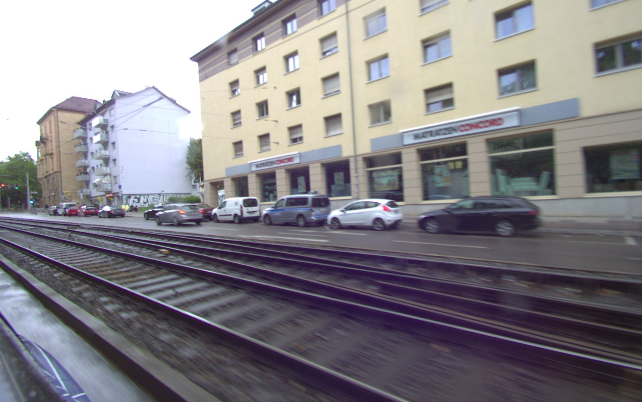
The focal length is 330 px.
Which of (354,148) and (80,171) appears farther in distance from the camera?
(80,171)

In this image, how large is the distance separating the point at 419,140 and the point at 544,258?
12.8 metres

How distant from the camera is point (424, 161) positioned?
19477 millimetres

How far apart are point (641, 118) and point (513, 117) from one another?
4.47m

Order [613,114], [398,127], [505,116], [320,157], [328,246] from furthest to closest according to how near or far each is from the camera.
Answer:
[320,157], [398,127], [505,116], [613,114], [328,246]

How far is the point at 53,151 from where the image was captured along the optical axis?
6584 cm

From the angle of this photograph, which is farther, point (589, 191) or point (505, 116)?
point (505, 116)

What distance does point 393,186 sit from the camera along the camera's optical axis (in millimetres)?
20938

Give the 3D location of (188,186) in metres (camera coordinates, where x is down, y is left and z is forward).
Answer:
(-2.33, 23.38, 61.34)

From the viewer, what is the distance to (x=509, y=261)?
6.62 meters

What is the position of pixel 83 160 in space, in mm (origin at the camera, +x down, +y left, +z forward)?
(-7184, 43410, 62250)

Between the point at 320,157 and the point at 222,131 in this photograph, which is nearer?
the point at 320,157

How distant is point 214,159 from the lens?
33.4 metres

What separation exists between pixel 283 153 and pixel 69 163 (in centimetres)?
6090

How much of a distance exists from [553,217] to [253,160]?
850 inches

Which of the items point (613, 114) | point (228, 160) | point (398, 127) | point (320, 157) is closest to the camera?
point (613, 114)

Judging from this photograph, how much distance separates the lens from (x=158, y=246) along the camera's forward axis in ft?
35.0

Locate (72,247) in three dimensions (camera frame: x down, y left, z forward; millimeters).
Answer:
(1652, 8716, 11958)

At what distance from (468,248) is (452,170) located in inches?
1481

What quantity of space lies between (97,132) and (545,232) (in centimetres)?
6243

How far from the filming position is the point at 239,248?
1007 cm

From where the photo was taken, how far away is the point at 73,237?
15221 millimetres

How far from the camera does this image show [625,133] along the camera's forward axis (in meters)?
13.5
